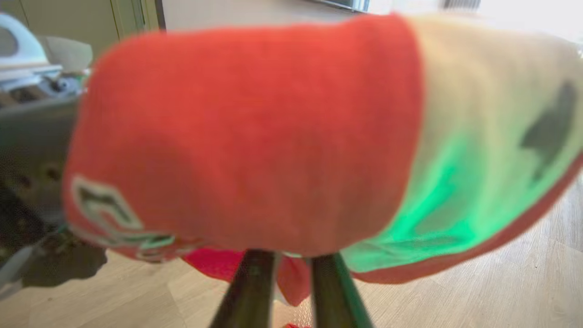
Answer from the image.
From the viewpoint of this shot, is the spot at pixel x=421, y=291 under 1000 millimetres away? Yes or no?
yes
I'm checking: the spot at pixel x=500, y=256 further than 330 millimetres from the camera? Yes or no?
yes
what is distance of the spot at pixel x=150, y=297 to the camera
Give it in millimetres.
The depth is 565 millimetres.
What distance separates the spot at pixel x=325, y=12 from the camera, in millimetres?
Roughly 1748 millimetres from the viewpoint.
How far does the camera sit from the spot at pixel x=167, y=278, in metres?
Roughly 0.616 metres from the viewpoint.
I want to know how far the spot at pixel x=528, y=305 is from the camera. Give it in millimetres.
Close to 614 millimetres.
